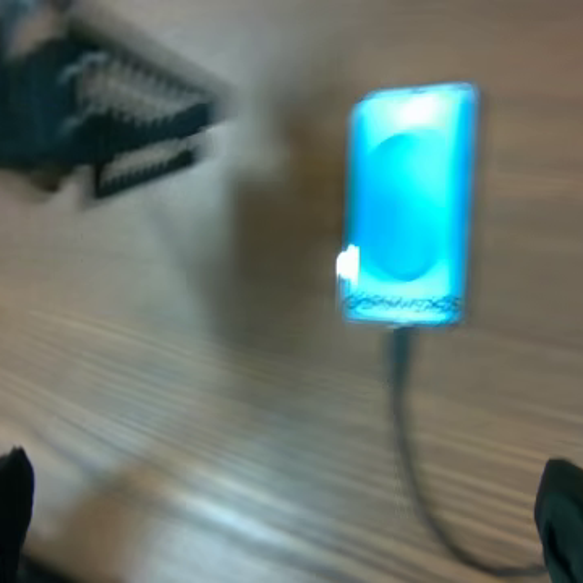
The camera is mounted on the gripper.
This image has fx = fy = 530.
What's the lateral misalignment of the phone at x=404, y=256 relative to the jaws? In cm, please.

right by 7.3cm

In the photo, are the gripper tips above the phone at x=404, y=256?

no

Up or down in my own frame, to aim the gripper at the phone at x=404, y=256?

down

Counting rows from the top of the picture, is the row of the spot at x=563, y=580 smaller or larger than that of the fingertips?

larger

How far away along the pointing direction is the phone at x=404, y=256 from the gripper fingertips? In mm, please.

239mm

